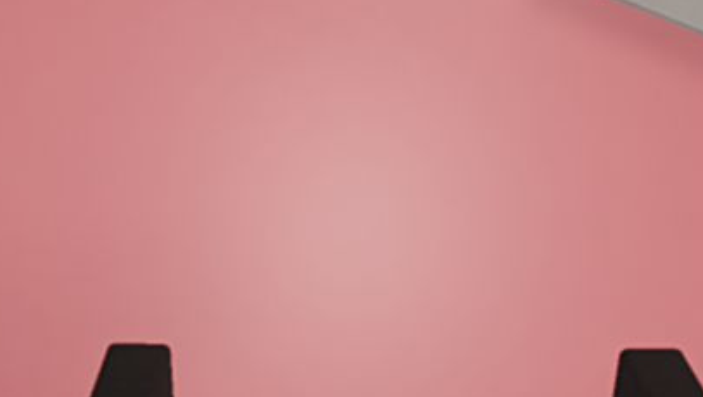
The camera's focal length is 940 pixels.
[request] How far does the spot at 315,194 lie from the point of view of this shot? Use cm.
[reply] 23.4 centimeters
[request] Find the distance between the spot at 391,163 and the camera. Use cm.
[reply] 23.0 centimeters
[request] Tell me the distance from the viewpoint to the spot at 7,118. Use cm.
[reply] 22.6 centimeters
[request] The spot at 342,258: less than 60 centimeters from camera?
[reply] yep
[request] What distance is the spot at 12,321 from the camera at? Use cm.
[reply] 24.9 centimeters
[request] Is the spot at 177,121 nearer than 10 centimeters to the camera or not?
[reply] nope
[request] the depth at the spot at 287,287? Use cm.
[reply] 24.4 centimeters
